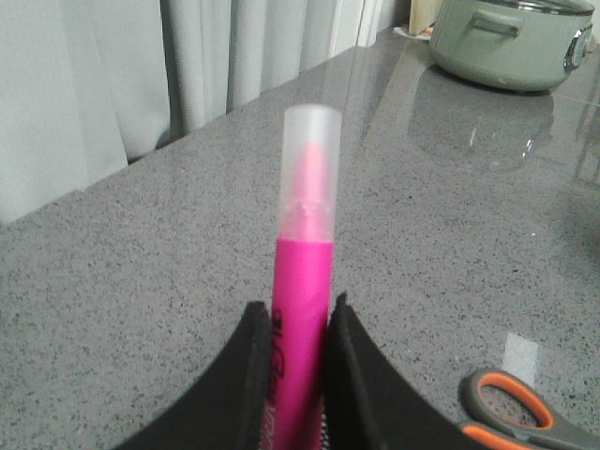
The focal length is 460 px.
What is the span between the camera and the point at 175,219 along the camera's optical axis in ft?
1.287

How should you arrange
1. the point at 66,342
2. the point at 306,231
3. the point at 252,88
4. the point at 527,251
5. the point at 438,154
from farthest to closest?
the point at 252,88 → the point at 438,154 → the point at 527,251 → the point at 66,342 → the point at 306,231

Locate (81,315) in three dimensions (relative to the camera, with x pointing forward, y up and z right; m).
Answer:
(0.297, -0.069, -0.140)

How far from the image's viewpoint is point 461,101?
2.416 feet

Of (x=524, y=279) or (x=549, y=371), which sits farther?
(x=524, y=279)

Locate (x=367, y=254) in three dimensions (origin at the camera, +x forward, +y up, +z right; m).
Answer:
(0.389, -0.040, 0.057)

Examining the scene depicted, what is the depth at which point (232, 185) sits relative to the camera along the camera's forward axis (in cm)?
45.1

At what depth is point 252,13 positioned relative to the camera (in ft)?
1.902

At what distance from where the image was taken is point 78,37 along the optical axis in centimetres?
33.7

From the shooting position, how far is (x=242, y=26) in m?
0.584

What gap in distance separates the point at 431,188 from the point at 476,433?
0.928 feet

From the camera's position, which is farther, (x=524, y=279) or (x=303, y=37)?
(x=303, y=37)

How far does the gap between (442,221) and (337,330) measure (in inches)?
14.63

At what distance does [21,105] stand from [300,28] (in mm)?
460

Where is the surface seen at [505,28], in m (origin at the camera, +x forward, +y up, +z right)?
(0.717, 0.273, 0.315)

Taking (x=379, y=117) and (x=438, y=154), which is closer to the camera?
(x=438, y=154)

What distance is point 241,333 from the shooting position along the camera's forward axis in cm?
9.5

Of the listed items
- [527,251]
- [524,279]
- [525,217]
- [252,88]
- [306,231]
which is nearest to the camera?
[306,231]

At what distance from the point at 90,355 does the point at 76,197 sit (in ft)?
0.556

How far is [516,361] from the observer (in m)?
0.316

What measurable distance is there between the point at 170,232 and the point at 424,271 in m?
0.210

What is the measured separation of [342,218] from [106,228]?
7.96 inches

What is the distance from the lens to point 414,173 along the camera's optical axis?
51.9 cm
